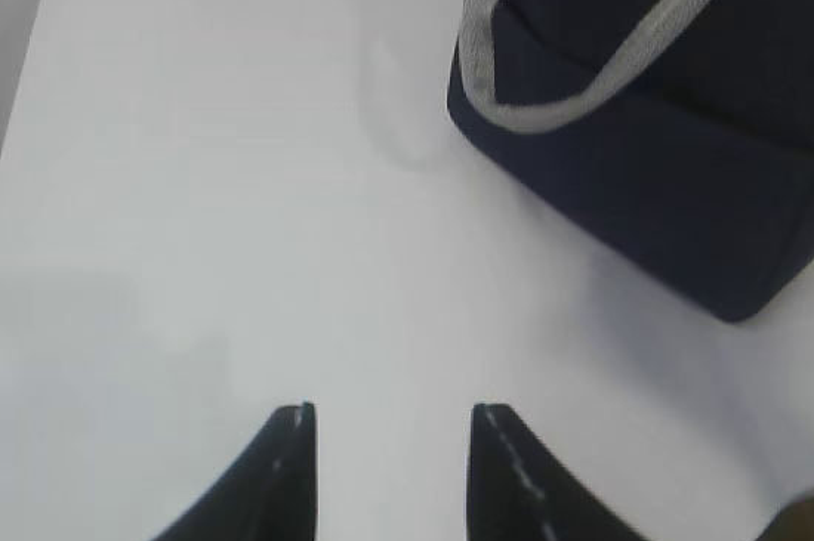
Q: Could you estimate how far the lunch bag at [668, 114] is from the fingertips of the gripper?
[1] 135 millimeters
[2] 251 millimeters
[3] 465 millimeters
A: [2]
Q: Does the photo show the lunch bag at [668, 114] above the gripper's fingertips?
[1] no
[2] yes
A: [2]
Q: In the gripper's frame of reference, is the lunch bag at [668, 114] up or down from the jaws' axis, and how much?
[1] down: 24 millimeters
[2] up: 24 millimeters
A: [2]
